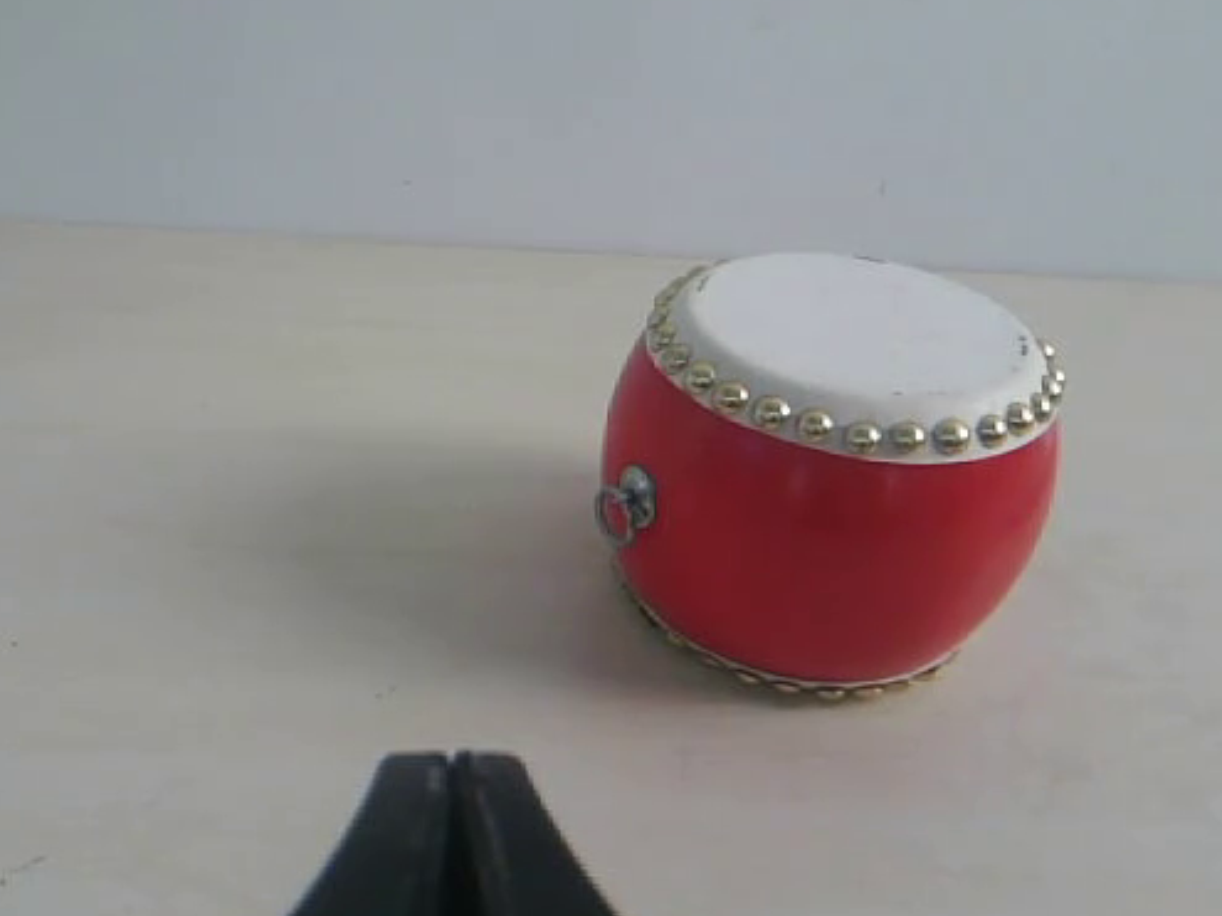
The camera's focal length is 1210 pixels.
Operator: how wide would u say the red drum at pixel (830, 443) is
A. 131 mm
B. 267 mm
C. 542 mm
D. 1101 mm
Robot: A
